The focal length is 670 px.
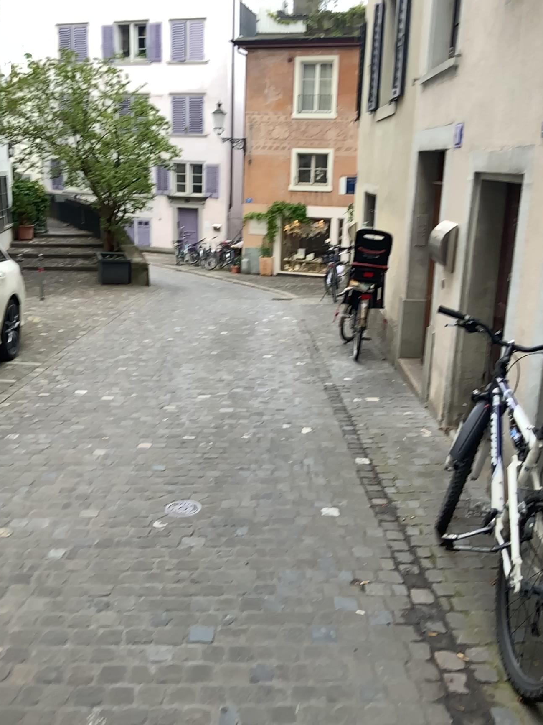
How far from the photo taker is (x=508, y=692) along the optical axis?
2.20 metres

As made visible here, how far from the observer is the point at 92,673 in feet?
7.35

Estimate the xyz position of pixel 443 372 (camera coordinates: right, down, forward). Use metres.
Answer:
(1.24, 0.07, 4.83)

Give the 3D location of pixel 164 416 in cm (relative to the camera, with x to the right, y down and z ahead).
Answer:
(-80, 40, 498)

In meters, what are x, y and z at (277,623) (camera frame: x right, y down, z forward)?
(0.02, 0.98, 2.53)

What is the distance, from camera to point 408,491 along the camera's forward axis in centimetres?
373

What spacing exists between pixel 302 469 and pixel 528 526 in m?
1.68

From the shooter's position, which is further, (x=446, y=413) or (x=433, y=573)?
(x=446, y=413)

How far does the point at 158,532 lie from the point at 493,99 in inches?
114

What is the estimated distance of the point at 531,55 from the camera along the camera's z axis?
348 cm

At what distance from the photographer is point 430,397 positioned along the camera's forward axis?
4.99m

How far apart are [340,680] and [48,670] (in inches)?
38.3

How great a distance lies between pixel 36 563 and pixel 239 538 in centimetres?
92

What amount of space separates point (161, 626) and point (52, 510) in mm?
1197

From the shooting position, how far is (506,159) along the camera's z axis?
142 inches

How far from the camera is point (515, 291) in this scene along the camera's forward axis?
13.3 feet

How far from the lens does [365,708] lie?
2110 mm

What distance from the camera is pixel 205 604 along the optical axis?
104 inches

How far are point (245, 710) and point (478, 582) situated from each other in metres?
1.20
